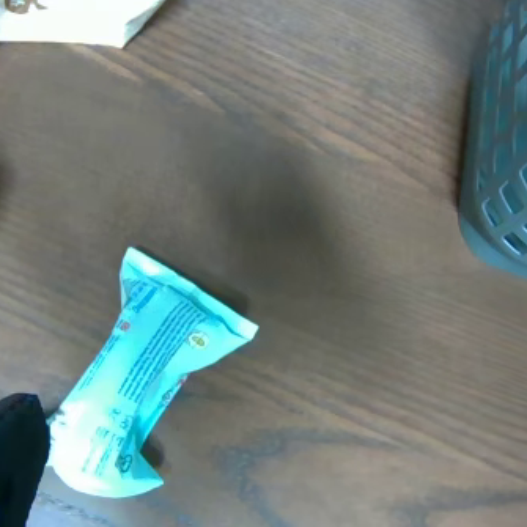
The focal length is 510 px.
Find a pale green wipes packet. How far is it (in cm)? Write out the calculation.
Location: (178, 329)
Edges: (71, 485), (195, 285)
Span in pixels = √((195 − 71)² + (485 − 285)²) = 235 px
Real span ≈ 11.3 cm
Depth = focal length × real span / span in pixels = 510 × 11.3 / 235 = 24.5 cm
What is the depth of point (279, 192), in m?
0.348
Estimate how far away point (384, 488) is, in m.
0.295
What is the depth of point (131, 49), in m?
0.360
